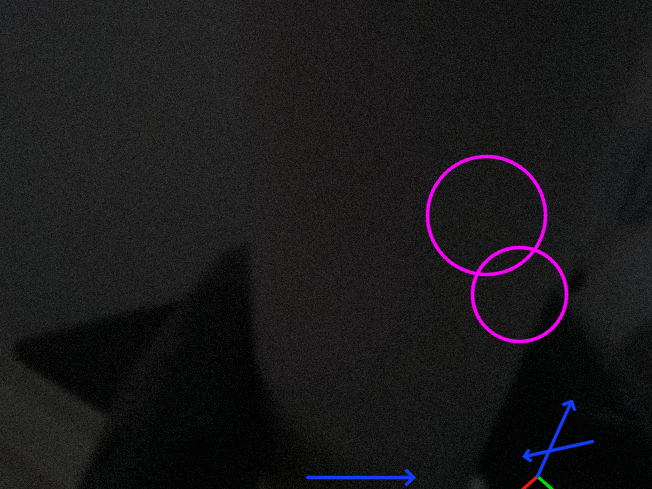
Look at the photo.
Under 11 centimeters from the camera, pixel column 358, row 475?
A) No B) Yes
B) Yes
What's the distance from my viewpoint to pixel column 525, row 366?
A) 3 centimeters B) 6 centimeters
B) 6 centimeters
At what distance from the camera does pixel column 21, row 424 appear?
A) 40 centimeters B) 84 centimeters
A) 40 centimeters
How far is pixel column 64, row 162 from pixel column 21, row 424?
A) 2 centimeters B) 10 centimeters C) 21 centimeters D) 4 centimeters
C) 21 centimeters
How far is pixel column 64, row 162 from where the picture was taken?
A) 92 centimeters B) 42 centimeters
B) 42 centimeters
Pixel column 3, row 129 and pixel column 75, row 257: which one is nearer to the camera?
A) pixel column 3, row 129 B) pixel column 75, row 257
A) pixel column 3, row 129
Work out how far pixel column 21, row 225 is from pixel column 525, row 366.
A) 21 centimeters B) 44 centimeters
B) 44 centimeters
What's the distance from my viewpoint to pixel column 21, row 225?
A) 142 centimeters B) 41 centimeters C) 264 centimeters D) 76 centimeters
B) 41 centimeters
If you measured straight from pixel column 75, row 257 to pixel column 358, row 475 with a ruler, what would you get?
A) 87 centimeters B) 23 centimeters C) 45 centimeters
C) 45 centimeters
